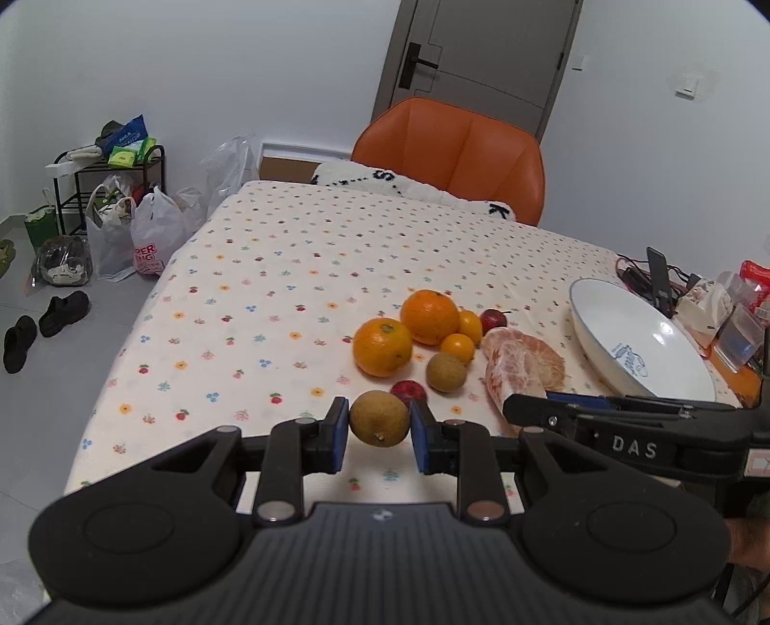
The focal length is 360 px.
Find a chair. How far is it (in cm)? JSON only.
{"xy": [453, 149], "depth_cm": 82.1}
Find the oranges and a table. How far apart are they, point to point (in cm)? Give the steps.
Oranges: pixel (383, 347), depth ≈ 21.5 cm
Table: pixel (270, 298), depth ≈ 27.1 cm
Offset across the image ≈ 9.5 cm
Depth offset = 27.1 - 21.5 = 5.6 cm
Total distance = √(offset across the image² + depth offset²) = √(9.5² + 5.6²) = 11.0 cm
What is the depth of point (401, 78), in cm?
137.5
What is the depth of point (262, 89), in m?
1.33
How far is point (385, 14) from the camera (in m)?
1.17
